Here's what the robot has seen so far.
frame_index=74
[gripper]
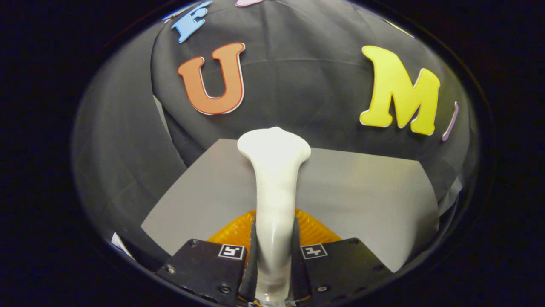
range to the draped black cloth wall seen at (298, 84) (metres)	0.348
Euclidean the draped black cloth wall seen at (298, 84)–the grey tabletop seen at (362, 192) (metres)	0.356
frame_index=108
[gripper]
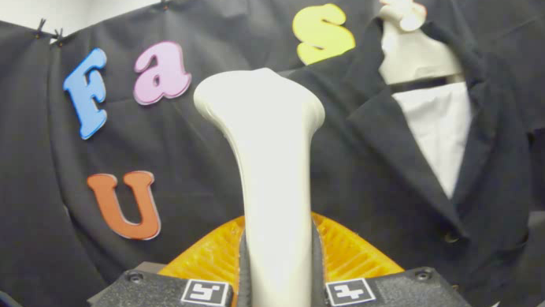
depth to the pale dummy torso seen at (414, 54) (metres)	0.297
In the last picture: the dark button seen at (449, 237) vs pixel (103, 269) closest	dark button seen at (449, 237)
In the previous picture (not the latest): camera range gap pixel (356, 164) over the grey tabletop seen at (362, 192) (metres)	0.043
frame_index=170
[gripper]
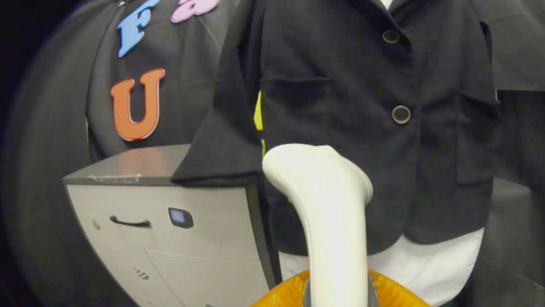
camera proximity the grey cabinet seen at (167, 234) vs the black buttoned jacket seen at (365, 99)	black buttoned jacket
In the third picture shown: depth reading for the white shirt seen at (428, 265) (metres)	0.244
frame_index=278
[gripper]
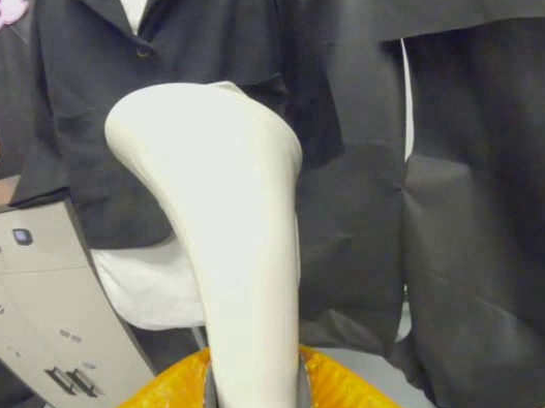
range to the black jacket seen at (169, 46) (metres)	0.416
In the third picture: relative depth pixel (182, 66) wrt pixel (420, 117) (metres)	0.510
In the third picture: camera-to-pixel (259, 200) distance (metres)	0.335
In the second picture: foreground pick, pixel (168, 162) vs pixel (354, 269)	pixel (354, 269)
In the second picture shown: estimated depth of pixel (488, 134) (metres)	0.246
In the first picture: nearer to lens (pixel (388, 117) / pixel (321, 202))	pixel (321, 202)
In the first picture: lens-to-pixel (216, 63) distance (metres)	0.315
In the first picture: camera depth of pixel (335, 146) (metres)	0.451
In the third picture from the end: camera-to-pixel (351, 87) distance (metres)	0.286
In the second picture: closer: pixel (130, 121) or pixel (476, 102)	pixel (476, 102)
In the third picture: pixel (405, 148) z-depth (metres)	0.254
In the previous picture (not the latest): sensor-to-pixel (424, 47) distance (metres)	0.240
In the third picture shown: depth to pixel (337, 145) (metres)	0.271
